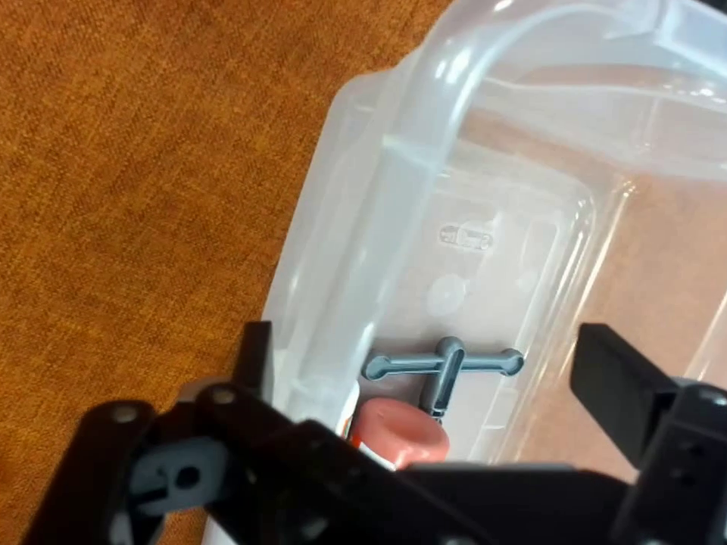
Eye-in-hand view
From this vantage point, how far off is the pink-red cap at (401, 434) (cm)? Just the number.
27.9

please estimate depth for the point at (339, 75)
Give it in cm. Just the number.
25.3

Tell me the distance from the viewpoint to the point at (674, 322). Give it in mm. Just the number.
322

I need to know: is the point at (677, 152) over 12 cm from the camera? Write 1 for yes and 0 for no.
1

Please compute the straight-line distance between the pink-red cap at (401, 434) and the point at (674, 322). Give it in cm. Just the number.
16.7

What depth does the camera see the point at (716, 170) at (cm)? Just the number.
29.5

